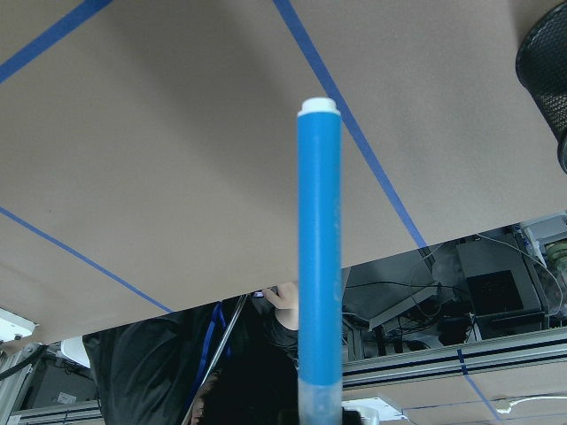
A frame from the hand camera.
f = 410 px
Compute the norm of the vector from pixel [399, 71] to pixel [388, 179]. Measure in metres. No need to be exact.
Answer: Roughly 0.12 metres.
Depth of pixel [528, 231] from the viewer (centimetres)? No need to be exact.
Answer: Somewhere near 149 centimetres.
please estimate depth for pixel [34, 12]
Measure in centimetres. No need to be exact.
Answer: Roughly 29 centimetres.
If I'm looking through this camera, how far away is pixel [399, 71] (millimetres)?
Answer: Looks like 322 millimetres.
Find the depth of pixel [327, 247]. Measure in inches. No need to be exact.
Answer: 4 inches.
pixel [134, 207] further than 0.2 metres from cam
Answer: Yes
